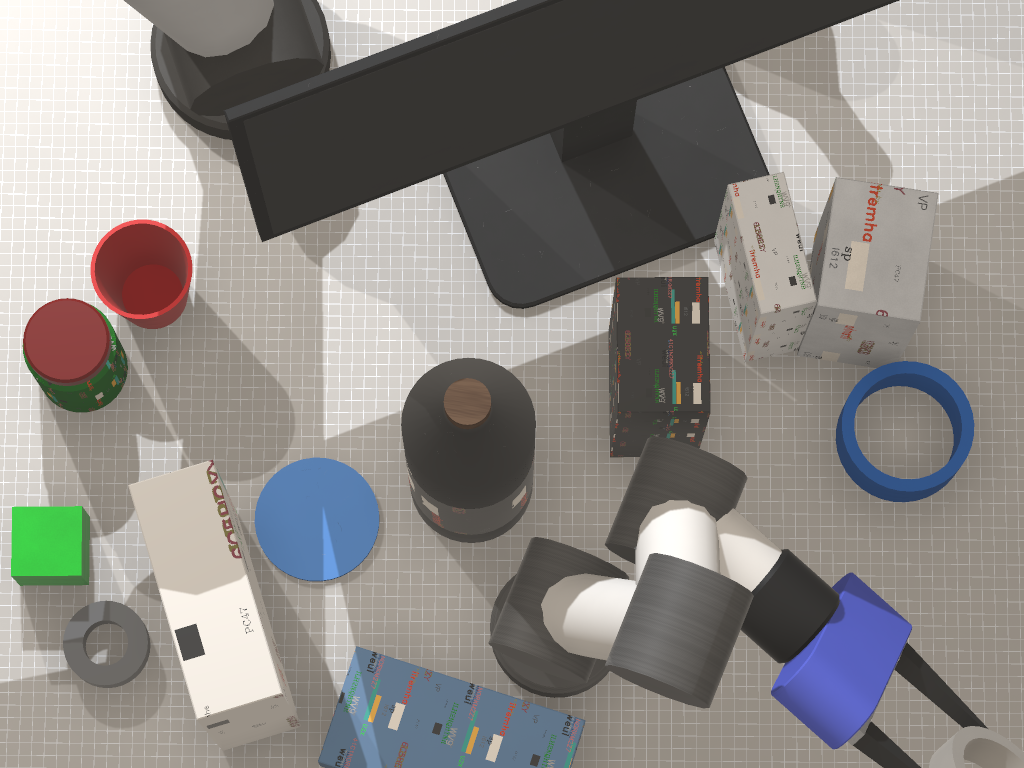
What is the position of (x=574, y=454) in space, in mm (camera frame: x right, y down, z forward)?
(45, 51, 2595)

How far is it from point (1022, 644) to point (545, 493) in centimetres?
35.5

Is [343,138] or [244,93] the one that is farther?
[244,93]

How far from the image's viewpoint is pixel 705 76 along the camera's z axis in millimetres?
2638

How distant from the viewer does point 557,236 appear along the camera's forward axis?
102.94 inches

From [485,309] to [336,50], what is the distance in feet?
0.730

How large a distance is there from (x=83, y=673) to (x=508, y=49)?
589 millimetres

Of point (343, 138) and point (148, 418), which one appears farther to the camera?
point (148, 418)

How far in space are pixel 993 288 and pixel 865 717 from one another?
40.5 centimetres

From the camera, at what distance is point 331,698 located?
2561 mm

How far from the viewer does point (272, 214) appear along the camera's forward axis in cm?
241.1

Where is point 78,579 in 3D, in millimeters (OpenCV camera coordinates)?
(-305, 138, 2546)

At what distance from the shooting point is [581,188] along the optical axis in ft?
8.601

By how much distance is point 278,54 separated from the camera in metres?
2.506

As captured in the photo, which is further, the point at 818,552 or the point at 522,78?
the point at 818,552

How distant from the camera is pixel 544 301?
2.610 meters

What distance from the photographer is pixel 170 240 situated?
255.3cm
